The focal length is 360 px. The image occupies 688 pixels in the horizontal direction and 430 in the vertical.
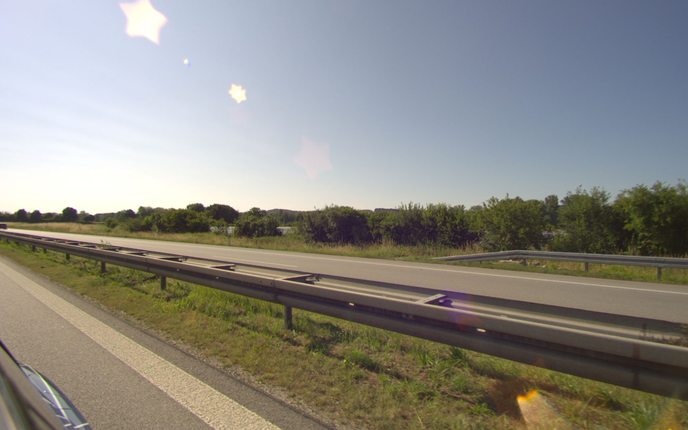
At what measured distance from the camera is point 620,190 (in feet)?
66.2

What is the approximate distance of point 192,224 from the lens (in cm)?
5151

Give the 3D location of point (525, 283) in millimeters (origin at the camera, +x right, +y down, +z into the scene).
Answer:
(5074, 1866, 10196)

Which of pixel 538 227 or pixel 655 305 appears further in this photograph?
pixel 538 227

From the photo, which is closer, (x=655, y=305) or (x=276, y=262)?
(x=655, y=305)

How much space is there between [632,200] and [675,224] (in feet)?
8.81

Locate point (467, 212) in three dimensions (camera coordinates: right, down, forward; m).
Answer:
(9.39, -0.23, 27.62)

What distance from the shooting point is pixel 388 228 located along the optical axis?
30236 millimetres

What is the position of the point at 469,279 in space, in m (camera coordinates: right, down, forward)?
(3.71, 1.85, 10.77)

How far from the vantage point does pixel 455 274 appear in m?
12.0

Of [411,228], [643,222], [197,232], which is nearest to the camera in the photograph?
[643,222]

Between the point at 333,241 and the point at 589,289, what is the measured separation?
25.6 metres

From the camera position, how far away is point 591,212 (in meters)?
20.9

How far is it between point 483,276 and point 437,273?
4.73ft

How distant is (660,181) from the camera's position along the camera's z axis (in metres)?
18.6

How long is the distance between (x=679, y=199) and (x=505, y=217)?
26.1 feet

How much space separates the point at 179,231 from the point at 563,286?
184 feet

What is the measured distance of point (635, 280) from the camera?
11679 mm

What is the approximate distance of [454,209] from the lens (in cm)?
2738

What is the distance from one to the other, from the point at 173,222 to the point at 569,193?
4984 cm

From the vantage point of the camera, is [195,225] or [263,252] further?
[195,225]

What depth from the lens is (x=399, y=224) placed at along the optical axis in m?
29.5

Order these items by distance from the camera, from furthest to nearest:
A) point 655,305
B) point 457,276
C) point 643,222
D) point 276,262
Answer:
point 643,222, point 276,262, point 457,276, point 655,305
